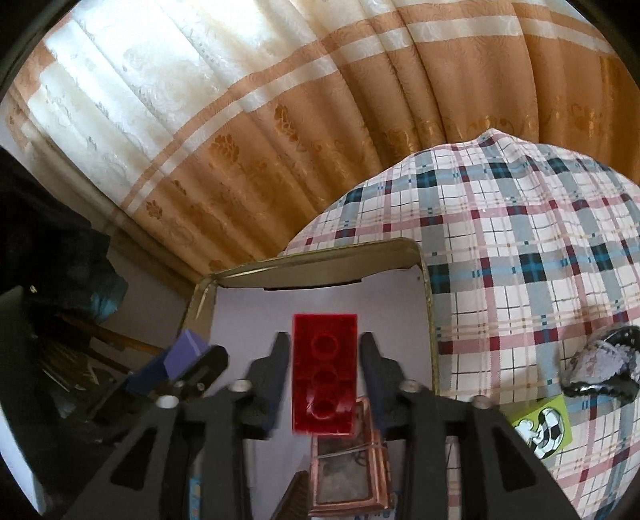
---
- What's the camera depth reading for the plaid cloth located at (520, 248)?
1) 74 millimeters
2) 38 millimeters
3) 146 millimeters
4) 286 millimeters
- 3) 146 millimeters
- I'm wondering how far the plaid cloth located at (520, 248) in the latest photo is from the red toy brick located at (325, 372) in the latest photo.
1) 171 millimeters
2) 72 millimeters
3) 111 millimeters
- 1) 171 millimeters
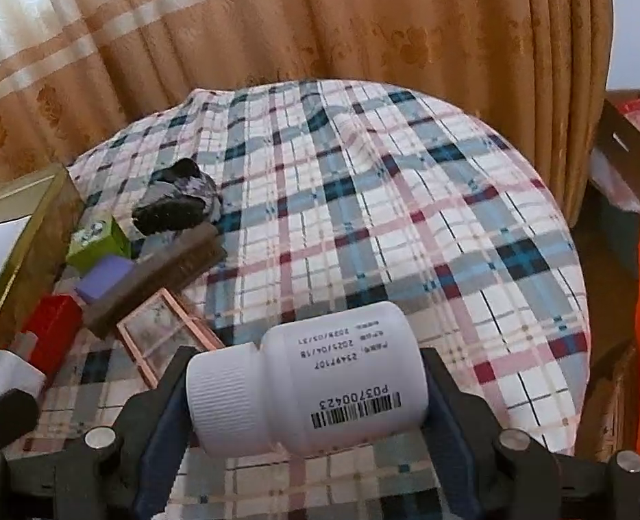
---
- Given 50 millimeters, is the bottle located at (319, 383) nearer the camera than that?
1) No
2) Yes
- 1) No
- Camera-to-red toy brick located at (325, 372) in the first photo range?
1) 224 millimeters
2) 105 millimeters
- 2) 105 millimeters
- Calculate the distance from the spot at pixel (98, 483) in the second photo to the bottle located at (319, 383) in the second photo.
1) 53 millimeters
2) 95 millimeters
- 1) 53 millimeters
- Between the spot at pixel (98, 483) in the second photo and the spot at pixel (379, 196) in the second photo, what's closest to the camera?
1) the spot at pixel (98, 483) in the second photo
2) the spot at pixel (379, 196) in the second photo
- 1) the spot at pixel (98, 483) in the second photo
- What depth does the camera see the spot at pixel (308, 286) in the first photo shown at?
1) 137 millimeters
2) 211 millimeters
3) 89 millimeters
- 2) 211 millimeters
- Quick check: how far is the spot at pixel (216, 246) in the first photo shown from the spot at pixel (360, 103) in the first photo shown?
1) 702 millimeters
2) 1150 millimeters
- 1) 702 millimeters
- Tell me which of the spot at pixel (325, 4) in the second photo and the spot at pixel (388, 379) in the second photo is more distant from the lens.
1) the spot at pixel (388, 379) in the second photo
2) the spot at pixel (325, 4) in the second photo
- 2) the spot at pixel (325, 4) in the second photo
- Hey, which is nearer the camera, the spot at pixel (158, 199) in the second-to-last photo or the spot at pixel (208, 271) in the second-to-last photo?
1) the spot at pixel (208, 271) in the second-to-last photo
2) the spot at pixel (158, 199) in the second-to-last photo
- 2) the spot at pixel (158, 199) in the second-to-last photo
